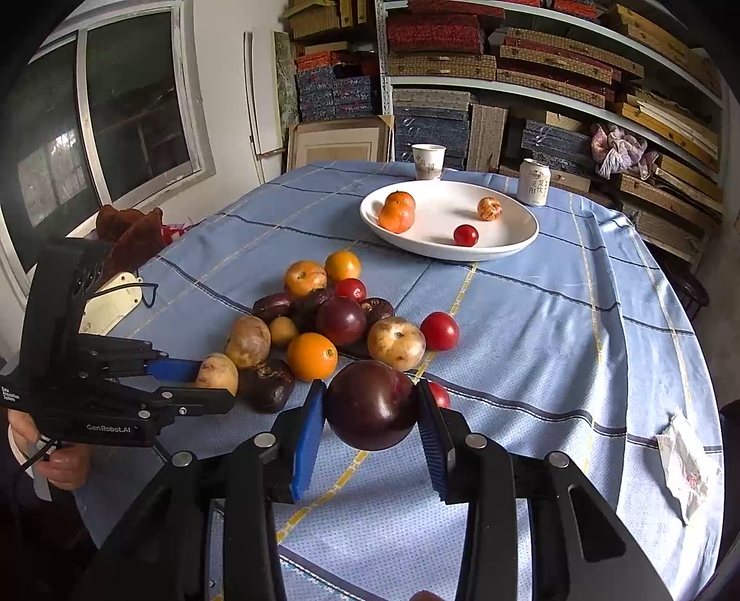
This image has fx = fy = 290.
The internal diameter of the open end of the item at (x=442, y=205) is 246 mm.
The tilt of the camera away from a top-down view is 50°.
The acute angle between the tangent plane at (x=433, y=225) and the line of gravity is 89°.
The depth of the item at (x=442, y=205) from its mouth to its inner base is 32 mm.
